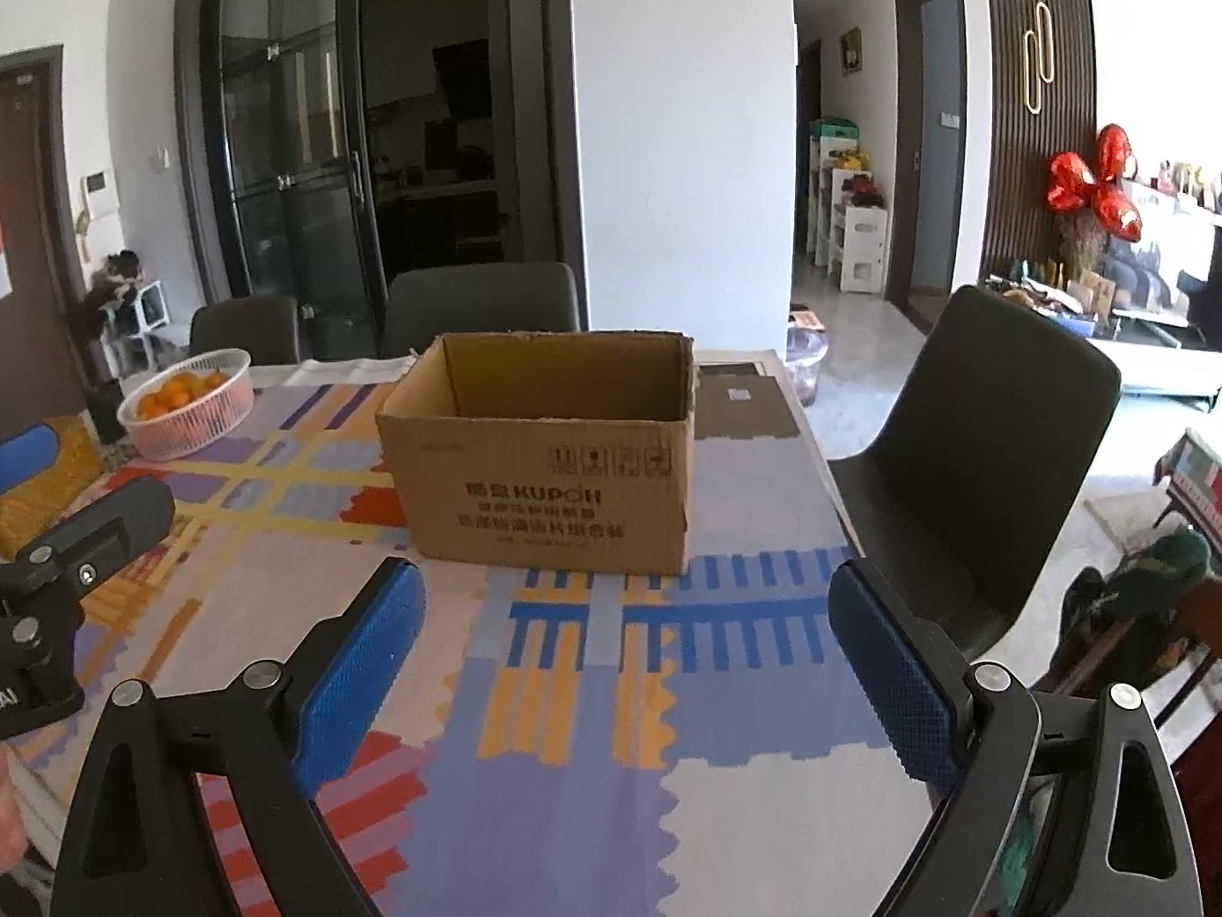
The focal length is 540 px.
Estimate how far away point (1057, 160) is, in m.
1.66
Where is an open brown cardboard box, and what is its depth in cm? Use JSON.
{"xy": [544, 469], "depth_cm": 37.3}
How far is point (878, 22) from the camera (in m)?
2.74
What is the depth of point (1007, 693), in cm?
6.1
